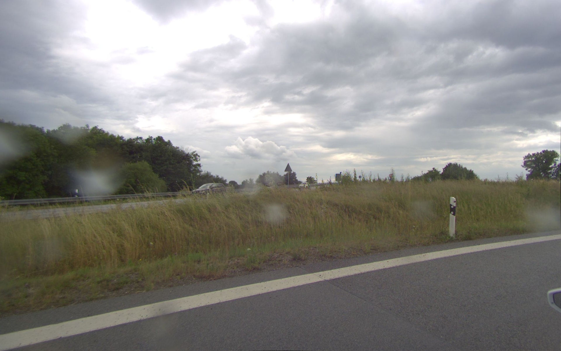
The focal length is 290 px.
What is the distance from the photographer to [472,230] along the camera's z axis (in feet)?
26.4

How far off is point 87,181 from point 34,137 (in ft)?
22.4

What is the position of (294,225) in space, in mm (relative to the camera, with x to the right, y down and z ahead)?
(384, 1483, 9322)

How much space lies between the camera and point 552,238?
7336 mm

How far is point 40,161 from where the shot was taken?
3066cm

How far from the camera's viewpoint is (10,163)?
92.7 feet

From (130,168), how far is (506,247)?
4704 cm

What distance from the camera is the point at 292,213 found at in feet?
33.2

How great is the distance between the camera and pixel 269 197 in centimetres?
1179

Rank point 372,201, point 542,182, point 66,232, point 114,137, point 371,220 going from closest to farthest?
point 66,232
point 371,220
point 372,201
point 542,182
point 114,137

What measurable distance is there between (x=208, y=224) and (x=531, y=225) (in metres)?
10.3

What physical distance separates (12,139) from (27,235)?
1274 inches

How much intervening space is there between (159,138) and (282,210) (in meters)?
71.9

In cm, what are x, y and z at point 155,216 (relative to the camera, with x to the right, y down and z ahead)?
(-375, 109, 846)

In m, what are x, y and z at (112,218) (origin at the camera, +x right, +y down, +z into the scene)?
(-4.60, 1.05, 7.77)

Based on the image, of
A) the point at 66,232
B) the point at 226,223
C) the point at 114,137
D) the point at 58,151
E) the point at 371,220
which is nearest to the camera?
the point at 66,232

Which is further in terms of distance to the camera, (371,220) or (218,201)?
(371,220)

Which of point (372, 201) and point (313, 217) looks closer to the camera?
point (313, 217)

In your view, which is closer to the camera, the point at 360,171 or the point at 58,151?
the point at 360,171

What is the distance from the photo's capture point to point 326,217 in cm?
1047

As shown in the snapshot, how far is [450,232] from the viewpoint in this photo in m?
7.66

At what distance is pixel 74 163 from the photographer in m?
34.1

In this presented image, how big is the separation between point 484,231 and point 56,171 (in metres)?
45.6
